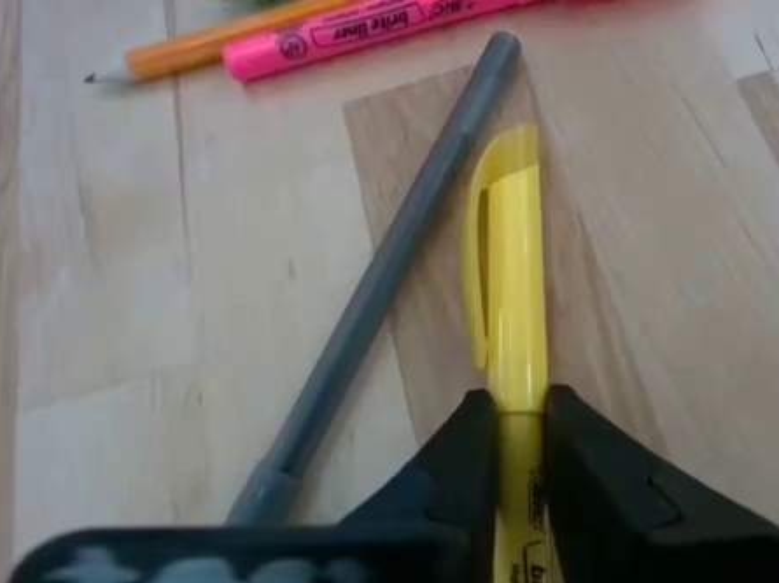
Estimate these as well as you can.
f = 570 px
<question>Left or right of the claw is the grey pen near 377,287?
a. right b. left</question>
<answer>b</answer>
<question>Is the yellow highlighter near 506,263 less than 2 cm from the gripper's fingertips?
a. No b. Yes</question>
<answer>a</answer>
